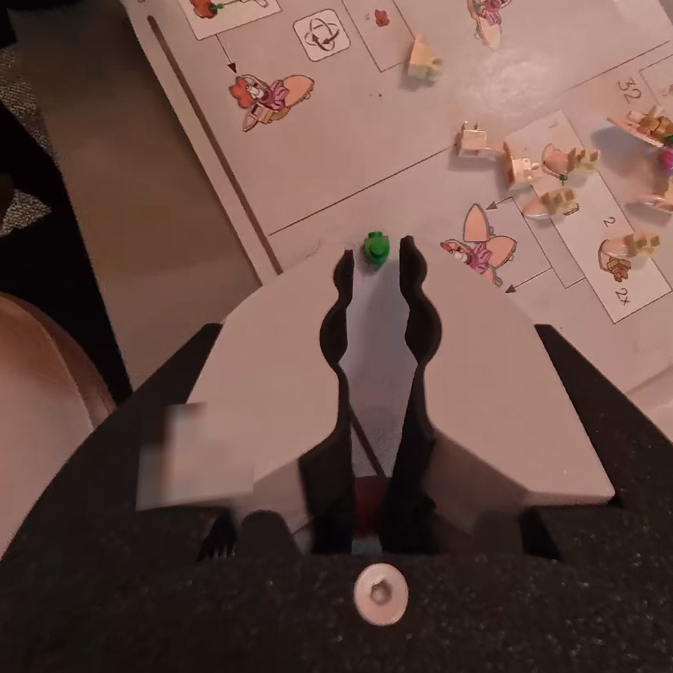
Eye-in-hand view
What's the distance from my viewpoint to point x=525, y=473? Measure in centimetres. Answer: Approximately 6.6 centimetres
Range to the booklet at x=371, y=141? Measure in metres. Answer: Approximately 0.148 metres
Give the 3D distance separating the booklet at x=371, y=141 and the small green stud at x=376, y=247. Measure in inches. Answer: Approximately 1.5 inches
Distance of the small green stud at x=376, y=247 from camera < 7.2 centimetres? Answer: No
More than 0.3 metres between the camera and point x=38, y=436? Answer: No
